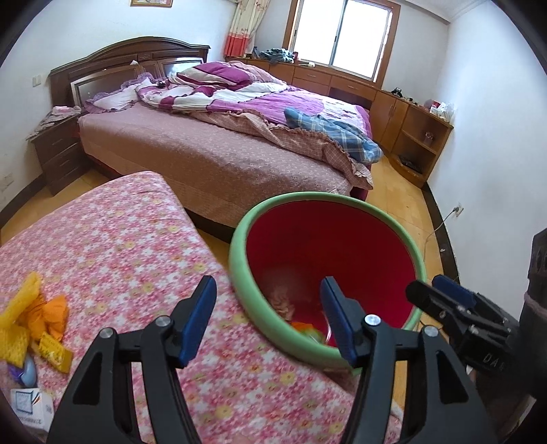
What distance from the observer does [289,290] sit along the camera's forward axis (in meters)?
0.416

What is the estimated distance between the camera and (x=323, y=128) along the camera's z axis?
61.4 cm

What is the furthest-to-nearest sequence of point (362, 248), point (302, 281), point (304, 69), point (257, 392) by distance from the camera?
point (304, 69)
point (302, 281)
point (362, 248)
point (257, 392)

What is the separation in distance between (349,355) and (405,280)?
0.233 meters

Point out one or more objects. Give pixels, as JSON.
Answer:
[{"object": "orange wrapper", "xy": [56, 316]}, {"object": "flat yellow packet", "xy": [56, 355]}, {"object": "yellow foam net", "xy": [13, 315]}, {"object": "white carton", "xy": [29, 406]}]

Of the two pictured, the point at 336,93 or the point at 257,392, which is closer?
the point at 257,392

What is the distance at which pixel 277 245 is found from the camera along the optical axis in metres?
0.337

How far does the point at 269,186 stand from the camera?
0.619 metres

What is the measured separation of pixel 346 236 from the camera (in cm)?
33.5

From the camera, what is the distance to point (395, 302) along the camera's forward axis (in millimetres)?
240

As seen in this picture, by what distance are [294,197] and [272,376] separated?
0.758ft

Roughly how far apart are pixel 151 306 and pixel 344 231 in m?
0.295

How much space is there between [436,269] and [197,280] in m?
1.437

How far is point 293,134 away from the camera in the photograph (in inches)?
25.54

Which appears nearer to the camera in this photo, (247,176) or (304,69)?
(247,176)

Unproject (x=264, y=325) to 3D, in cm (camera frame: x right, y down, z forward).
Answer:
(-0.6, 8.2, 15.9)

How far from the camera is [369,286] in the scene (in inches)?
12.49

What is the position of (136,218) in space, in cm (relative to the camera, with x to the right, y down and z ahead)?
(-18.4, -1.0, 24.4)
